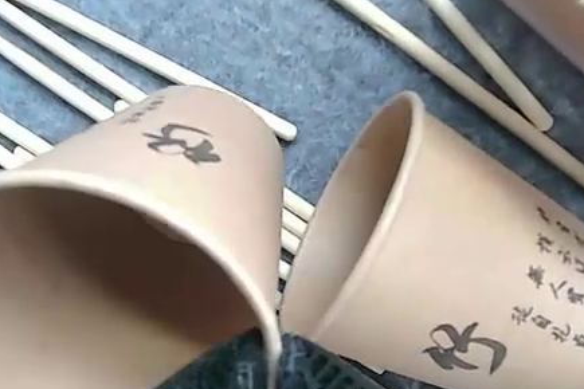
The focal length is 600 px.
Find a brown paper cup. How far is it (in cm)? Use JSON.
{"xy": [441, 274], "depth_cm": 13.4}
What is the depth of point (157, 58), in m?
0.196
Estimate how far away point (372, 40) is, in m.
0.197
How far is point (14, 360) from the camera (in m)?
0.137
